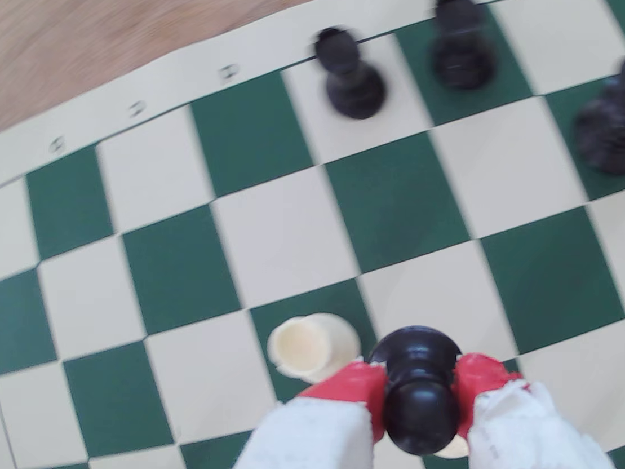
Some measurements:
So how far away from us is the surface at [106, 150] in this picture? A rough figure will do. -> Approx. 24 centimetres
Estimate the distance that separates the surface at [521, 213] and the surface at [397, 289]. A rough figure will do. -> Approx. 4 centimetres
Estimate how far from the lens the surface at [380, 0] is. A rough figure will do. -> Approx. 23 centimetres
how far is the surface at [430, 186] from the surface at [416, 106] in real life
A rough figure will do. -> Approx. 3 centimetres
the depth at the surface at [521, 213]? A rough figure will do. -> Approx. 20 centimetres
